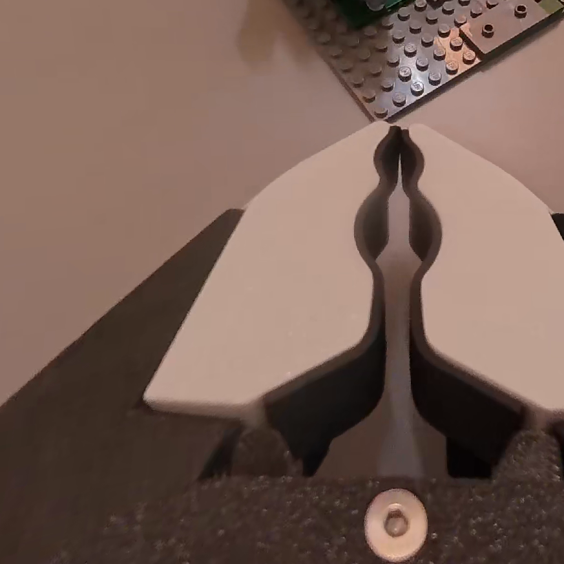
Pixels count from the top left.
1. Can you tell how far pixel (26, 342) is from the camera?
Roughly 0.195 m from the viewpoint.
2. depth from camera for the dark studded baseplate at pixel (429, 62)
I'd estimate 0.177 m.
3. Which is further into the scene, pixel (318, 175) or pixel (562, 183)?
Pixel (562, 183).
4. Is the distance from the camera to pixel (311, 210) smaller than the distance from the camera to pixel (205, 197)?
Yep.
